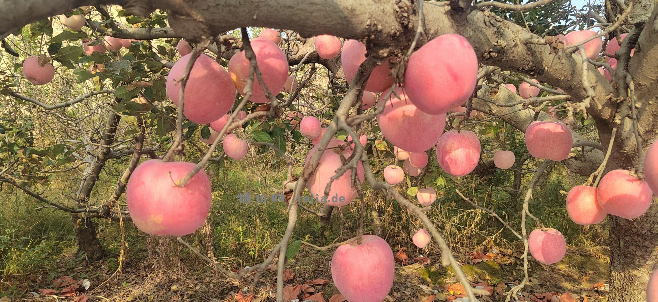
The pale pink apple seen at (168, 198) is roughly 8.3 cm across.
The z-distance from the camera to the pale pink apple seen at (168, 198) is 40.0 cm.
